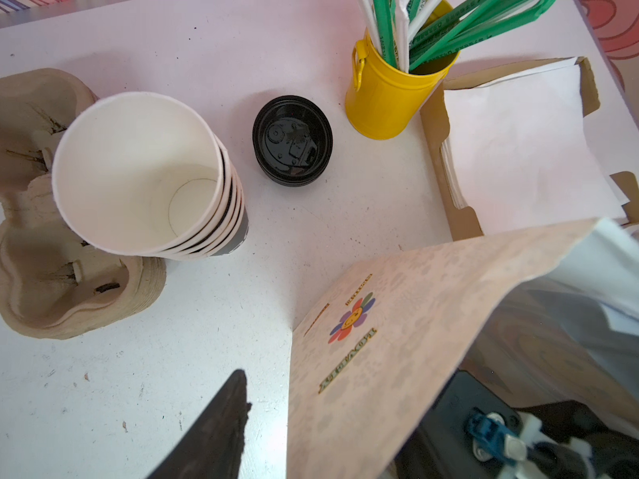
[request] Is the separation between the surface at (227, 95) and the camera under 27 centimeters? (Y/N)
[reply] N
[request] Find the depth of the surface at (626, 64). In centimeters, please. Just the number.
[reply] 46
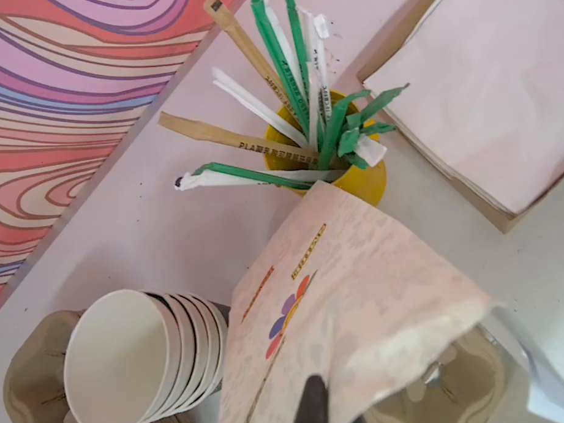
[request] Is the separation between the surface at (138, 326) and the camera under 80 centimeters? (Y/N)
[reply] Y
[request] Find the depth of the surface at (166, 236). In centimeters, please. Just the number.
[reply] 54
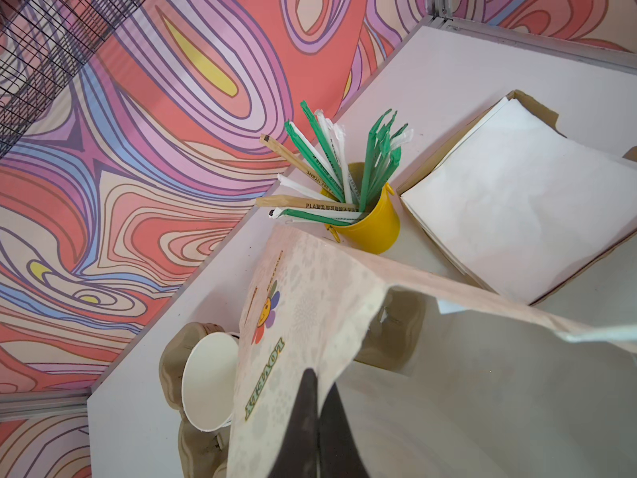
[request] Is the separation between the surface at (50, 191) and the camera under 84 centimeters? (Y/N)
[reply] Y
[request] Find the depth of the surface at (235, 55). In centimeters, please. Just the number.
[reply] 45
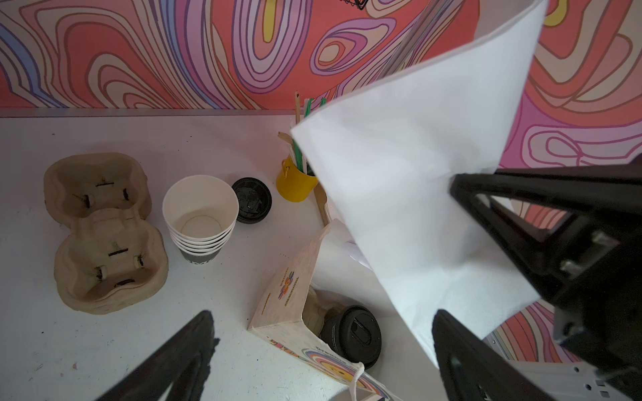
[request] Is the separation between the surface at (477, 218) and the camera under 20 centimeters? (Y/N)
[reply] Y
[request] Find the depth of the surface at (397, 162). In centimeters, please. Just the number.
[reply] 12
